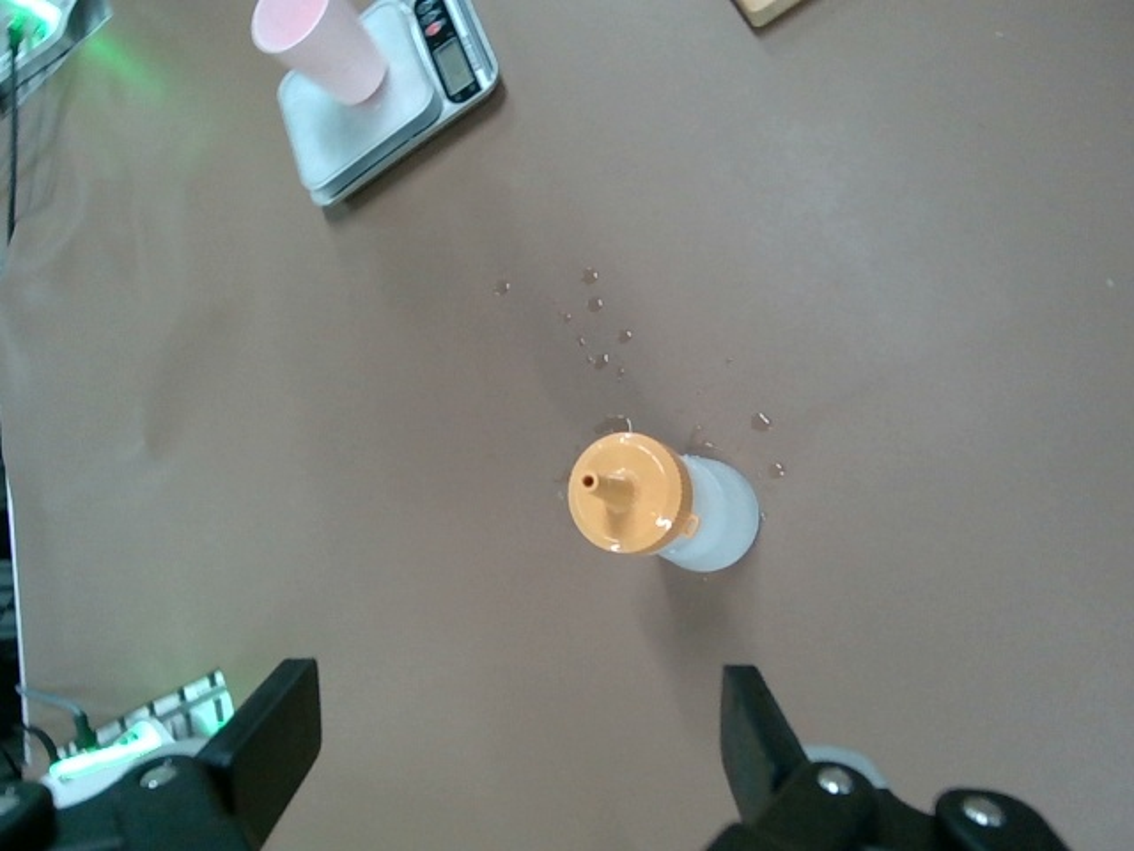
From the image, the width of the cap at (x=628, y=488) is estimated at 5.4 cm.
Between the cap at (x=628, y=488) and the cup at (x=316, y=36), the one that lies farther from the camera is the cup.
